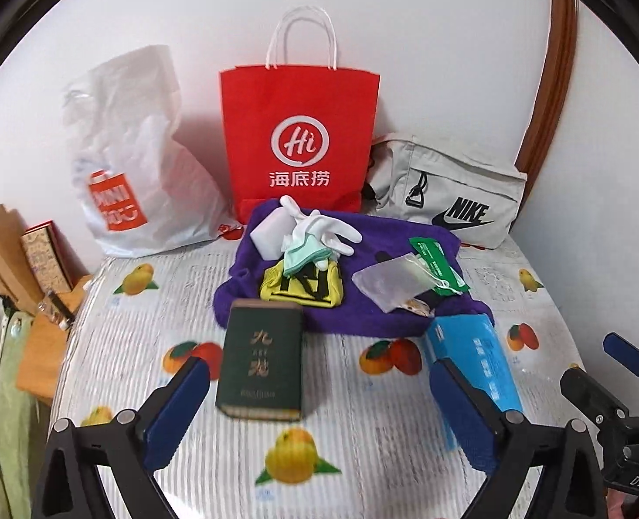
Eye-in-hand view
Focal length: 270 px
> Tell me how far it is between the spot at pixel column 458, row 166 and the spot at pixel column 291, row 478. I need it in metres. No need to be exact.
0.53 m
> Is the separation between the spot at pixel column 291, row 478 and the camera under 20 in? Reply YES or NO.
YES
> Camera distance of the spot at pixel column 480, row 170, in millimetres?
425 mm
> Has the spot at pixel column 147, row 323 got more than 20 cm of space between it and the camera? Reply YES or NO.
YES
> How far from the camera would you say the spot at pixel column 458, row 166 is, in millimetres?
418 mm
